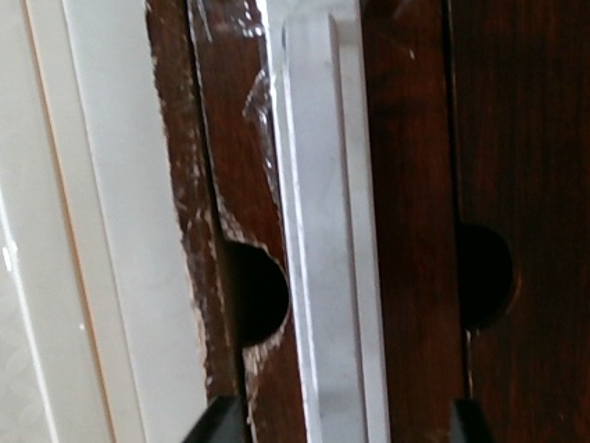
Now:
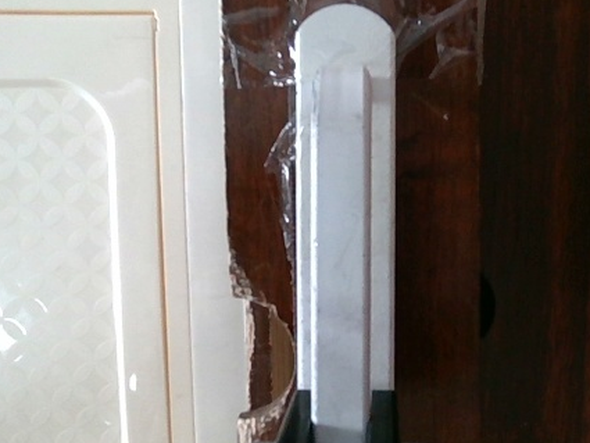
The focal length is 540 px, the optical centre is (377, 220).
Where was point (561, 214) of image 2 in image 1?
out of view
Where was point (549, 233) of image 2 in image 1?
[587, 174]
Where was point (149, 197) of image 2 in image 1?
[43, 164]
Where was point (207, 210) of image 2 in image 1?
[124, 175]
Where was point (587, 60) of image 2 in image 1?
out of view
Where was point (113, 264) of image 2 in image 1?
[9, 256]
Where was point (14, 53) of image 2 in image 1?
out of view
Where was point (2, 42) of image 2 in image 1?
out of view
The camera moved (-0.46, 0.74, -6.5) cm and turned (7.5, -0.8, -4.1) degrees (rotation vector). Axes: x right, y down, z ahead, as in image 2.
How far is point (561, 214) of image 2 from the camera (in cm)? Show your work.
In image 1: out of view, so can't triangulate
Depth ~ 24.9 cm
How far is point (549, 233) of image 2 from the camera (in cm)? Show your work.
In image 1: (587, 174)
Lens distortion: small
Without the rotation = (587, 174) rotated by (-7.5, 0.8, 4.1) degrees = (596, 260)
Parallax in x = 596 - 549 = 47 px
Pixels from centre = 596 - 377 = 219 px
Depth = (focal length * move right - pixels from centre * move ahead) / parallax = (540 * (-0.46) - 219 * (-6.5)) / 47 = (-248.4 - (-1423.5)) / 47 = 1175.1 / 47 = 25.0 cm
